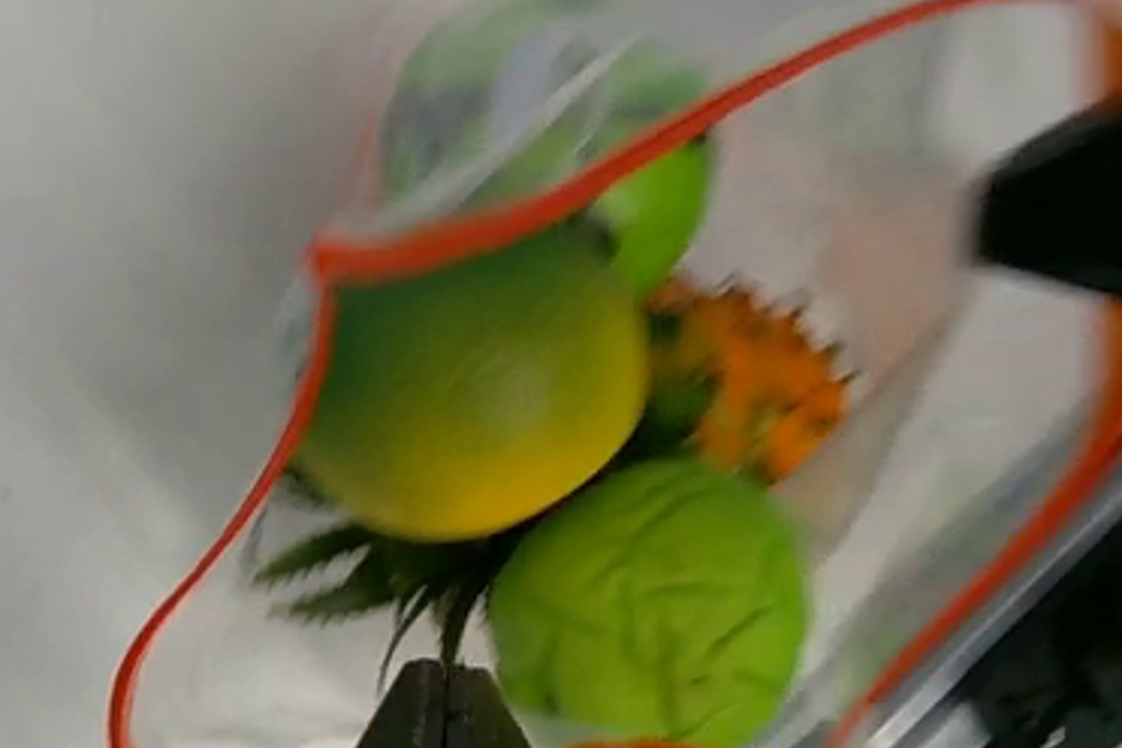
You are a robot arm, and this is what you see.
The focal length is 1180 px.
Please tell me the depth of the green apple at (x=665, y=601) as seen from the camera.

24.1 cm

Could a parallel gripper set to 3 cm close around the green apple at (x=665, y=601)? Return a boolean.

False

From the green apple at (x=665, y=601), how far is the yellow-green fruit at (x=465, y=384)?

6.4 cm

